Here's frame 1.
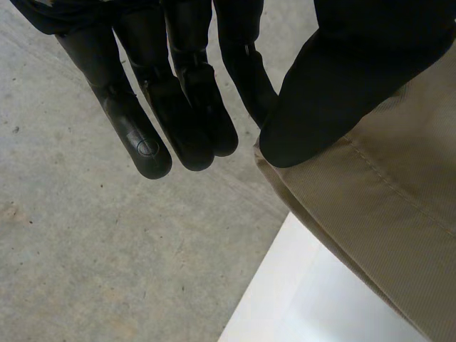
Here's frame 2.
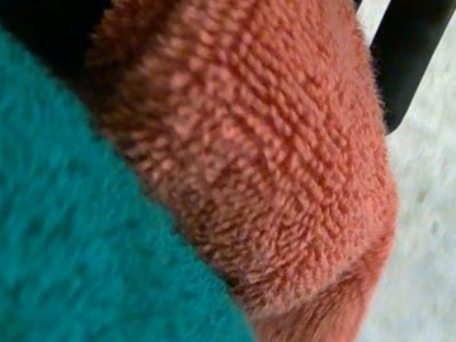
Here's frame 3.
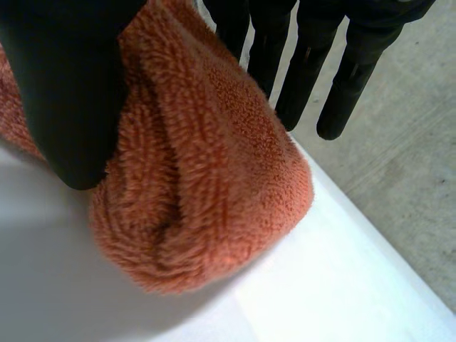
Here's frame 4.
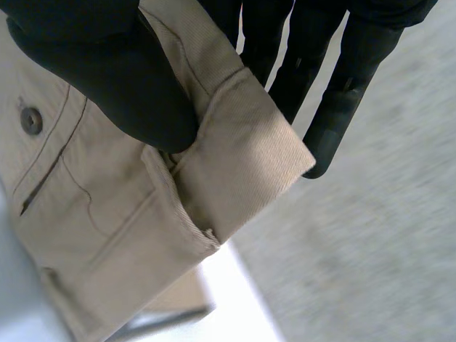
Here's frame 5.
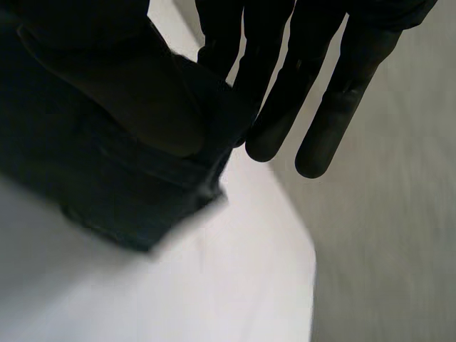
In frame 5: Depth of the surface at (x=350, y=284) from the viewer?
I'd estimate 64.4 cm.

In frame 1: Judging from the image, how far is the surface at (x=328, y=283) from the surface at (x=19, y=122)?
About 53.8 cm.

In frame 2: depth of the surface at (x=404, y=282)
I'd say 46.0 cm.

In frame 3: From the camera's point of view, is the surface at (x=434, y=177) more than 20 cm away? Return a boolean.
true

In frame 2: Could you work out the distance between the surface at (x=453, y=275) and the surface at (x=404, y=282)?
Around 4.3 cm, point to point.

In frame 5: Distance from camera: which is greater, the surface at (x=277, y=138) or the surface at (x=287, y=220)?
The farther one is the surface at (x=287, y=220).

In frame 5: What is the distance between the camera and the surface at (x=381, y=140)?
I'd say 56.5 cm.

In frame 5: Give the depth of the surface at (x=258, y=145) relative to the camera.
The camera is 13.2 cm from the surface at (x=258, y=145).

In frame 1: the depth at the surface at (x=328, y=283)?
Its depth is about 29.7 cm.

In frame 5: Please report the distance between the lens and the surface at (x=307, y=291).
Close to 54.4 cm.

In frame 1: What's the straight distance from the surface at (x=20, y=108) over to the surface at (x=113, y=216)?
Looks like 24.7 cm.

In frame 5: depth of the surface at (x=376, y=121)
The camera is 56.1 cm from the surface at (x=376, y=121).

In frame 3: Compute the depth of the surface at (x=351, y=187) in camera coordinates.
About 61.9 cm.

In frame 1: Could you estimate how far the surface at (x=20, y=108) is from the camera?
Roughly 47.9 cm from the viewpoint.

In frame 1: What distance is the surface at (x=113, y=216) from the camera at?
Around 48.2 cm.

